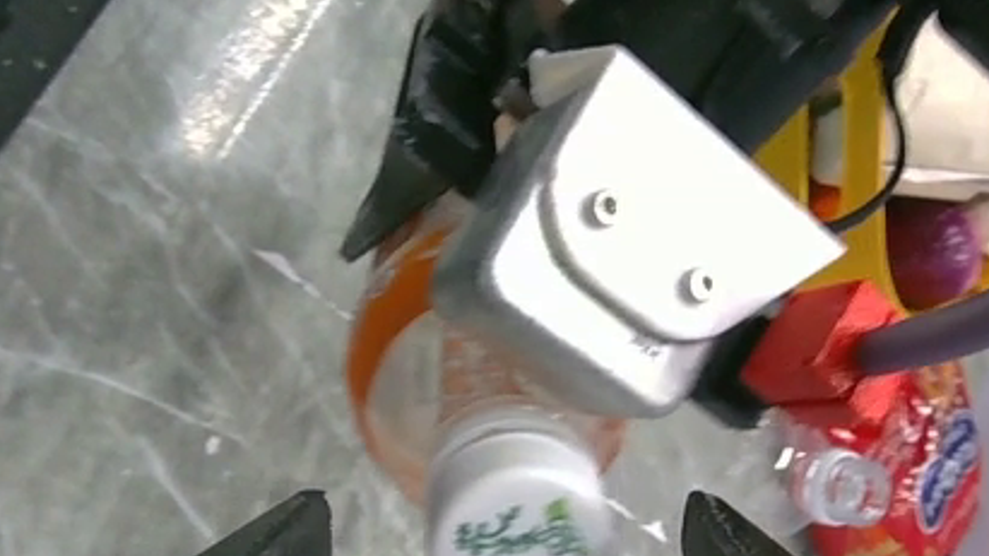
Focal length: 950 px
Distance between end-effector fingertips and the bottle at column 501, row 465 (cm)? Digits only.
0.8
